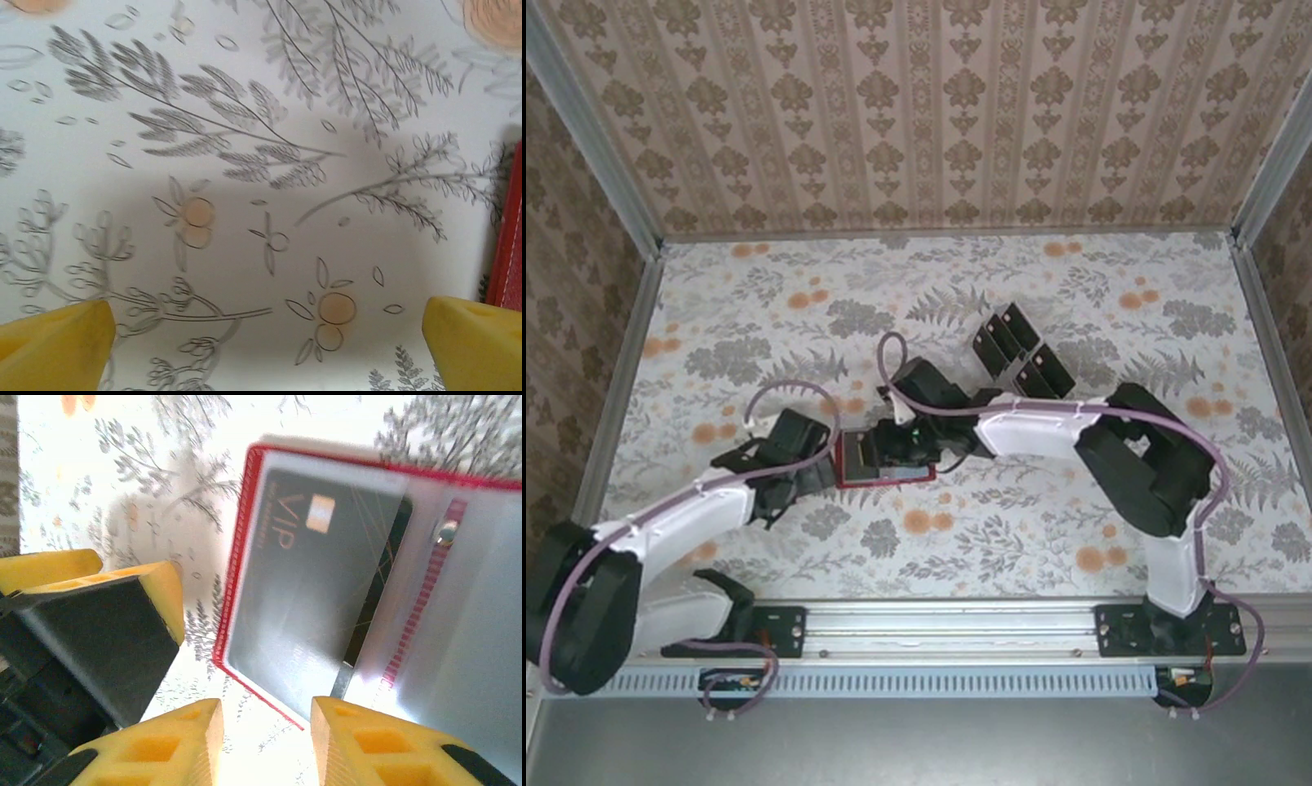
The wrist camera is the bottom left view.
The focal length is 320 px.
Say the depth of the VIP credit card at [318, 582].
The VIP credit card at [318, 582] sits about 4.8 inches away.

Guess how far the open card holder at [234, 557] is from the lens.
About 5.9 inches.

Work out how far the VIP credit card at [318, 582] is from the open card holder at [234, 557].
I'd say 1.8 inches.

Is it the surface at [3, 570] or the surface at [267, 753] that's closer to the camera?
The surface at [267, 753] is closest.

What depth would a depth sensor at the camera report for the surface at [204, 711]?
Roughly 3.1 inches from the viewpoint.

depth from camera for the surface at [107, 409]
It's about 8.5 inches away.

